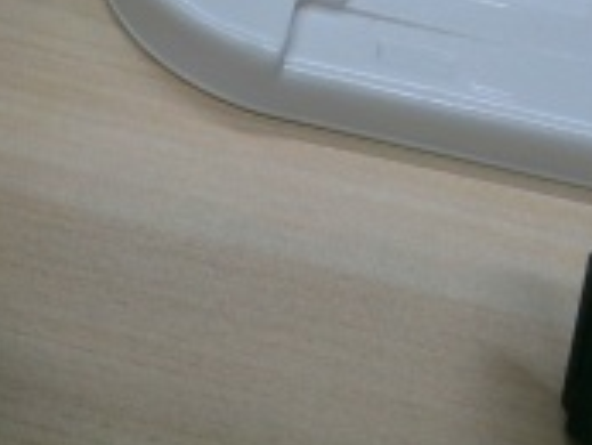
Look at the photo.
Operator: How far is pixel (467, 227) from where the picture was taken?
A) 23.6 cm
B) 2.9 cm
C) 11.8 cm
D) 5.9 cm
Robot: C)
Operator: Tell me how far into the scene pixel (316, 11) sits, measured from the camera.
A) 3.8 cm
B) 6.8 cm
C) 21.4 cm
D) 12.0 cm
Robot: D)
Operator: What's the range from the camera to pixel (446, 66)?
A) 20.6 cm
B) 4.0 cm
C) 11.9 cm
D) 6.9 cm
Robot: C)
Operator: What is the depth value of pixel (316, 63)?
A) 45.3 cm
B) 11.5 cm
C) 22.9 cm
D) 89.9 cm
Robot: B)
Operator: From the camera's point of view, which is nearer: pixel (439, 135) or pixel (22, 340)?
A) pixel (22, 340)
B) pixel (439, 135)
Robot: A)
